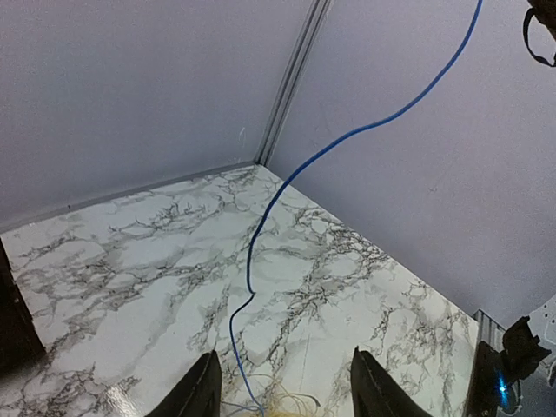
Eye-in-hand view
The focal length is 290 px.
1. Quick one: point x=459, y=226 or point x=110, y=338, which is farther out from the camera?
point x=459, y=226
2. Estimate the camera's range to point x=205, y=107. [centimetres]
58.7
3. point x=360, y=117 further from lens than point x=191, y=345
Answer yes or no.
Yes
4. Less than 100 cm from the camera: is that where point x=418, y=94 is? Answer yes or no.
Yes
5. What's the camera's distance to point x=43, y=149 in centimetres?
35.1
